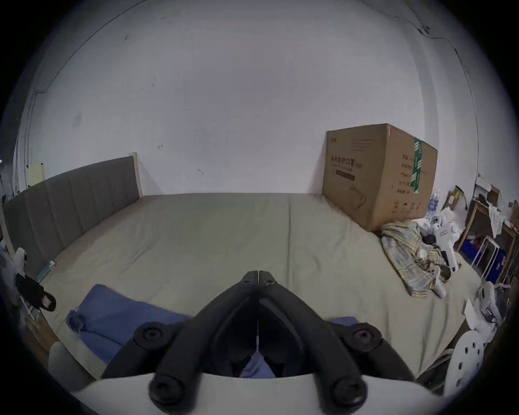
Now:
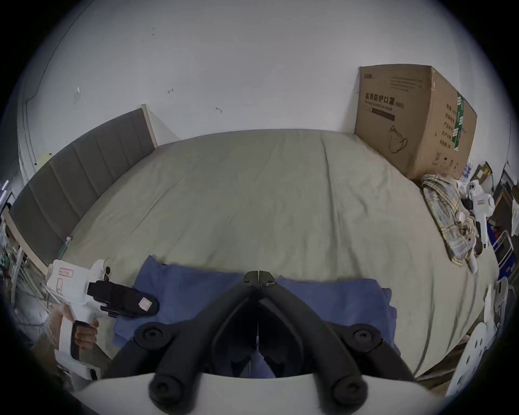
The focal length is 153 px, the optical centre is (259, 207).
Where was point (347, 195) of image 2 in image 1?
[303, 256]
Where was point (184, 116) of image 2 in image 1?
[169, 171]
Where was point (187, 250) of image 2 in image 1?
[167, 297]
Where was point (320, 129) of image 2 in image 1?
[290, 192]
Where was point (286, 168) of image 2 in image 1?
[253, 234]
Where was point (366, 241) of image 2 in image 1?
[316, 294]
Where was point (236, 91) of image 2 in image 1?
[217, 155]
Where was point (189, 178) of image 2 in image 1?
[170, 235]
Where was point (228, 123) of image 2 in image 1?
[208, 184]
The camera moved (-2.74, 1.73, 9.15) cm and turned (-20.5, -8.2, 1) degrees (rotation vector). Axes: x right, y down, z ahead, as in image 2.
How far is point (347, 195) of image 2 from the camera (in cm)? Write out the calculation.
Match in image 1: (303, 256)
Lens distortion: too large to triangulate
Depth: about 36.3 cm
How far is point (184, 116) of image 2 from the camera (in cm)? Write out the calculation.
Match in image 1: (169, 171)
Lens distortion: too large to triangulate
Depth: about 87.6 cm
